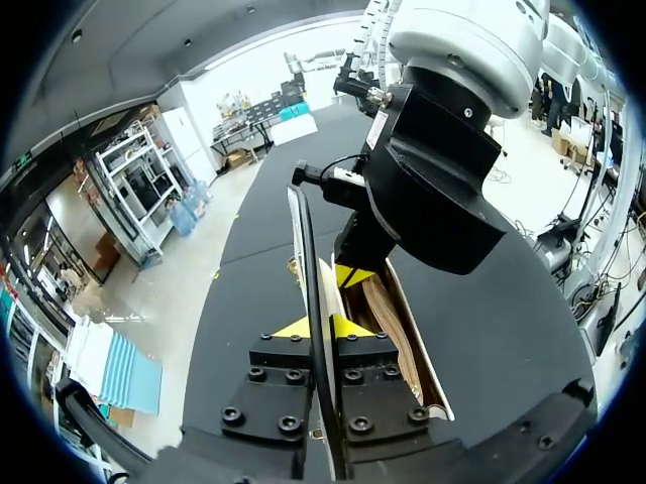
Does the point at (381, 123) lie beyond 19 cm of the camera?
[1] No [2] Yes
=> 1
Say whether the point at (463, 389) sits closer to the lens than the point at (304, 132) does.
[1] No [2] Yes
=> 2
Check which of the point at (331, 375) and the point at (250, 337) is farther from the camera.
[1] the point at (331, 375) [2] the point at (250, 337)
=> 2
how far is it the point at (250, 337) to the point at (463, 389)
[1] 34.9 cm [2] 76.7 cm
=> 1
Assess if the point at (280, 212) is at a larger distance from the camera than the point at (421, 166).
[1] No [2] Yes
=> 2
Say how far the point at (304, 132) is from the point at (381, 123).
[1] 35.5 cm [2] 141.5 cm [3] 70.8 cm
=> 2
